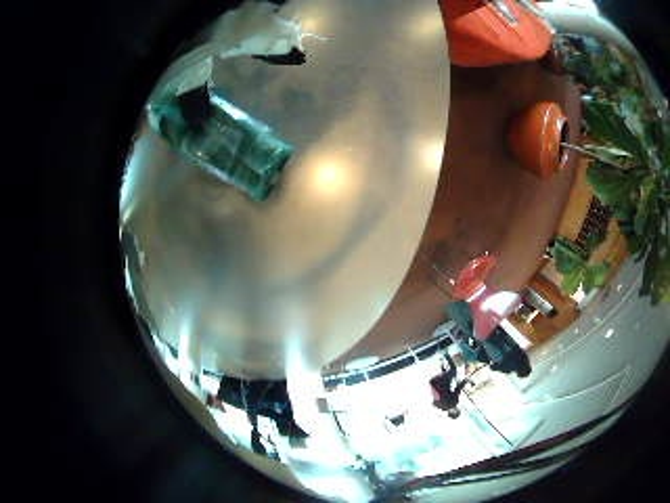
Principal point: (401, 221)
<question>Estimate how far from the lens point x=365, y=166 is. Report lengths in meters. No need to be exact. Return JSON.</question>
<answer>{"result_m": 0.10}</answer>
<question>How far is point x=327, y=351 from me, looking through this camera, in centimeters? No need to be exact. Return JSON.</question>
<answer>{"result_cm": 19}</answer>
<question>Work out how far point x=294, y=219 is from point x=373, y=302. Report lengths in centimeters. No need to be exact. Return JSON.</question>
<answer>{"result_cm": 13}</answer>
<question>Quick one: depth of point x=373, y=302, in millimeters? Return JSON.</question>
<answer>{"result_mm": 175}</answer>
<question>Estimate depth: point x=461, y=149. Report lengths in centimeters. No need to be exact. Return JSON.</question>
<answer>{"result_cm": 104}</answer>
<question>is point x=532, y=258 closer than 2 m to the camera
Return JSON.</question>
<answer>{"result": false}</answer>
